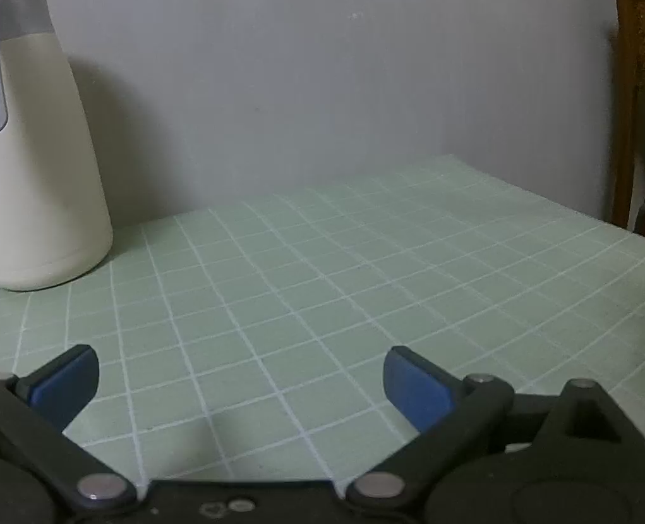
point-to-point distance the wooden stand seen at (626, 95)–the surface at (319, 155):
56.6 centimeters
farther from lens, the surface at (319, 155) or the wooden stand seen at (626, 95):
the wooden stand seen at (626, 95)
the surface at (554, 270) depth (from camera):
30.8 centimeters
distant one of the surface at (511, 342), the surface at (148, 283):
the surface at (148, 283)
distance camera to the surface at (589, 353):
22.3 centimeters
the surface at (596, 351) camera range:
22.3 centimeters
the surface at (548, 335) depth (from camera):
24.3 centimeters
